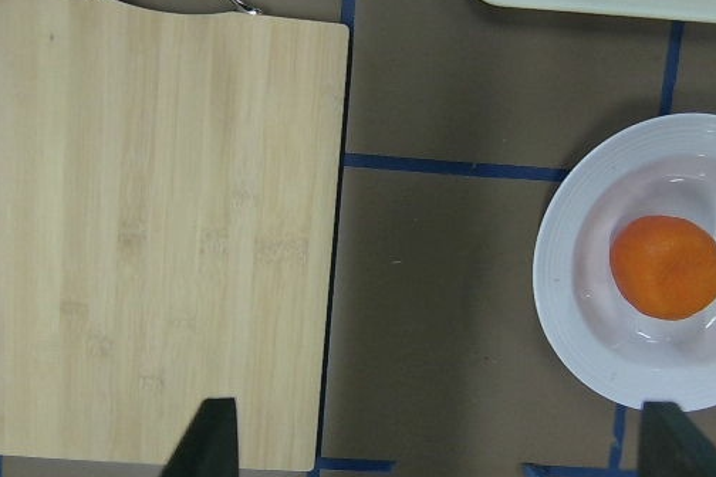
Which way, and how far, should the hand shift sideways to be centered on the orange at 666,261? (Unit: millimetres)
Right 182 mm

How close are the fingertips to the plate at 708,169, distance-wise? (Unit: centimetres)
39.8 cm

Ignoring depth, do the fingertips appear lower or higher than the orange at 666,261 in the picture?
Lower

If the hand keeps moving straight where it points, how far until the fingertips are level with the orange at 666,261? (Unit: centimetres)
28.6 cm

